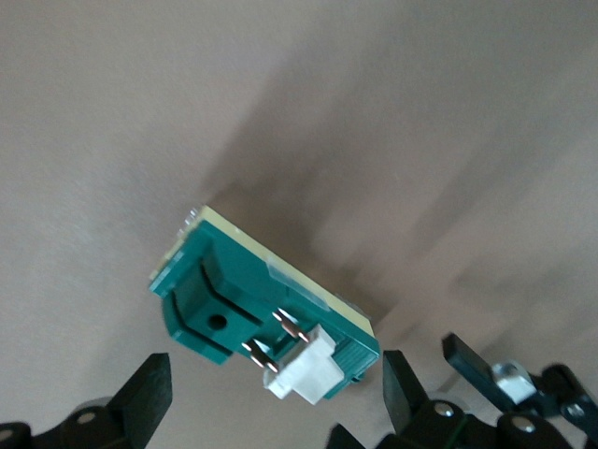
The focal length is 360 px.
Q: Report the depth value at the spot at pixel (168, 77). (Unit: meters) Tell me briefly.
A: 0.154 m, roughly.
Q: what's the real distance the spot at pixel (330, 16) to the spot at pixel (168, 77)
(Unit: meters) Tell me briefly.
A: They're about 0.073 m apart.
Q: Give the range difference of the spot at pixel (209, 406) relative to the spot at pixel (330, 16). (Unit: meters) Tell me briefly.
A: by 0.086 m
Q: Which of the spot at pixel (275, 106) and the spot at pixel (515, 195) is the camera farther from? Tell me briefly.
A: Probably the spot at pixel (515, 195).
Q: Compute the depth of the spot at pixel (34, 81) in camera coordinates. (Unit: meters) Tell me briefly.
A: Depth: 0.151 m.
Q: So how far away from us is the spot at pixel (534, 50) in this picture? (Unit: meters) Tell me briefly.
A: 0.162 m or so.
